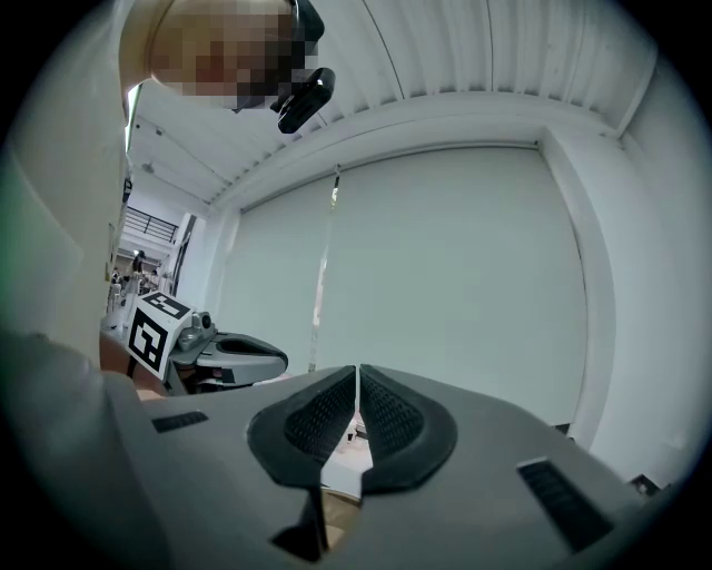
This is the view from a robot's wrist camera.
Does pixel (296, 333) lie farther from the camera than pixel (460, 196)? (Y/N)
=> Y
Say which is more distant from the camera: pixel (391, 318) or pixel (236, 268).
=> Pixel (236, 268) is the more distant one.
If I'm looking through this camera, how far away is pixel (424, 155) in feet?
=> Close to 4.0 ft.
